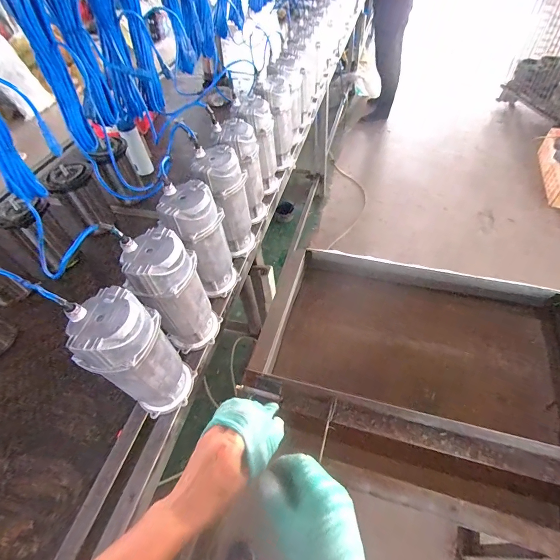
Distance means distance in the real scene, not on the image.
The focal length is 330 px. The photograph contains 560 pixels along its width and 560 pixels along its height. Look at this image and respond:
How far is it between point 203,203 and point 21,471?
688 mm

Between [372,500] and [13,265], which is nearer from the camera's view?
[13,265]

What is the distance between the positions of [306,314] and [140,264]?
0.54 m

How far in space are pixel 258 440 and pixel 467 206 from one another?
2487 mm

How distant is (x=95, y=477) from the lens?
0.66 meters

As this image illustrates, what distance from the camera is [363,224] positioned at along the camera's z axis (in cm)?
224.4

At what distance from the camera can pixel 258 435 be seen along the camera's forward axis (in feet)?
1.37

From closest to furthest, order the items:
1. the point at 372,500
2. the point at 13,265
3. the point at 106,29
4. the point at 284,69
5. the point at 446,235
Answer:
the point at 106,29 < the point at 13,265 < the point at 284,69 < the point at 372,500 < the point at 446,235

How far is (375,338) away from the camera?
3.274ft

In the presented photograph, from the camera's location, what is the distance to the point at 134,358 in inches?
21.35

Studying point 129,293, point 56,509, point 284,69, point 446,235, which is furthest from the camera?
point 446,235

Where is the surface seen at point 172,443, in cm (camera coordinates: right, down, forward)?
(-23.4, 35.7, 71.8)

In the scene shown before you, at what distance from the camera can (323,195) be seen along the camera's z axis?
237.7 centimetres

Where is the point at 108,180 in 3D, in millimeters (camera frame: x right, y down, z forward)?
(-573, -331, 1093)

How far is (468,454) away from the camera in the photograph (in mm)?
641

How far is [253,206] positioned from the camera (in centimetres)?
104.5

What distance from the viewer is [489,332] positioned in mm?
916

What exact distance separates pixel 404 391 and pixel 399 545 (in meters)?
0.66

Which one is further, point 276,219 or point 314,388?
point 276,219

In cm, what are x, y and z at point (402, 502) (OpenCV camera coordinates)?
(22.5, 41.0, 60.4)

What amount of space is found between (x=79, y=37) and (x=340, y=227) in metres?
1.69

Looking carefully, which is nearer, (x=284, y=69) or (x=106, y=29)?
(x=106, y=29)

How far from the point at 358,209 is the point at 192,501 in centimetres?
222.7
